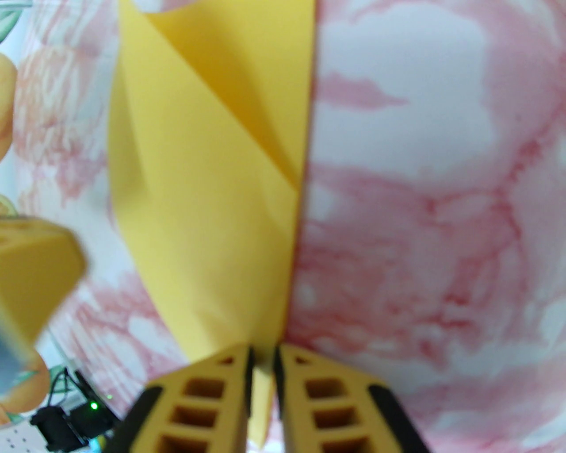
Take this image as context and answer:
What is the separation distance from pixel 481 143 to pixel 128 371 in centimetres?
25.1

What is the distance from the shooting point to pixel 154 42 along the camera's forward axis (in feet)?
0.30

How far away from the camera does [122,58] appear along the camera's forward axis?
10.7cm

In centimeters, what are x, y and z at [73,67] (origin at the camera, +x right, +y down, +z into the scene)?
(-13.3, -10.1, 14.7)

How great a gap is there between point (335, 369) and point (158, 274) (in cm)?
8.4

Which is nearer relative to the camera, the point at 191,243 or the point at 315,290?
the point at 315,290

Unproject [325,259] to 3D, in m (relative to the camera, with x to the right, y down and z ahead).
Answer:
(0.015, 0.012, 0.076)

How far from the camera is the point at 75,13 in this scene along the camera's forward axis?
5.66 inches

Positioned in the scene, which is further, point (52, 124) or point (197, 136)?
point (52, 124)

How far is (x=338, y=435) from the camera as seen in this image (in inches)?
1.80

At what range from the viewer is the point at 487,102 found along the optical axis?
0.149 feet

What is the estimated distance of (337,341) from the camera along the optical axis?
79 mm

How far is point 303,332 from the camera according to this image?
0.09 m

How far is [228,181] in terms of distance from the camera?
0.282ft

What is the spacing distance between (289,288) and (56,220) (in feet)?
0.75

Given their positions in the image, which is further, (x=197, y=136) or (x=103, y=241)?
(x=103, y=241)

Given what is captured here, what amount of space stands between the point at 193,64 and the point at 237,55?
0.02 metres
